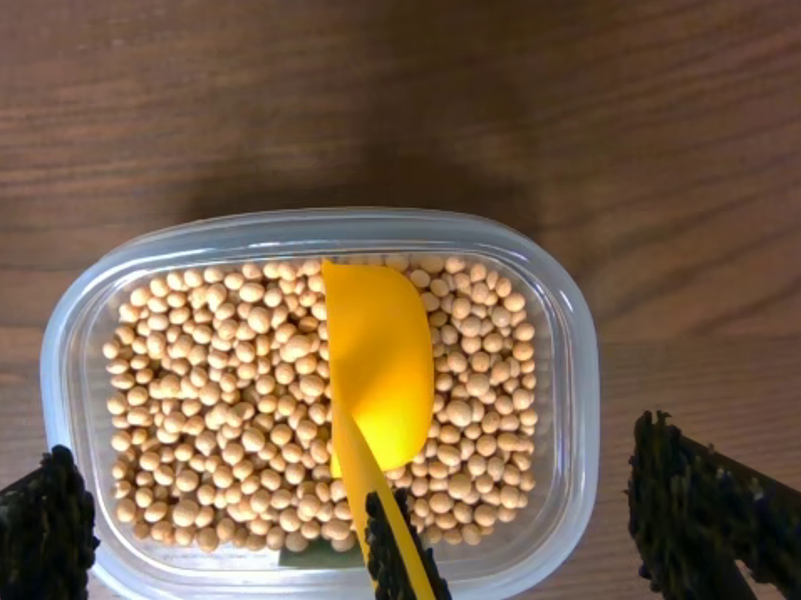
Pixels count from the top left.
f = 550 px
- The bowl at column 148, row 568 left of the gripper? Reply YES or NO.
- YES
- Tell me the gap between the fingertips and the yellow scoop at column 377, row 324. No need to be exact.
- 6 cm.
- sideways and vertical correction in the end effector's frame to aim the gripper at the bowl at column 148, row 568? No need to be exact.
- Left by 6 cm / down by 8 cm.
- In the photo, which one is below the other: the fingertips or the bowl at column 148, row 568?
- The bowl at column 148, row 568.
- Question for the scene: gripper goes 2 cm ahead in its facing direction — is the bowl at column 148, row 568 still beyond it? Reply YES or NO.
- YES
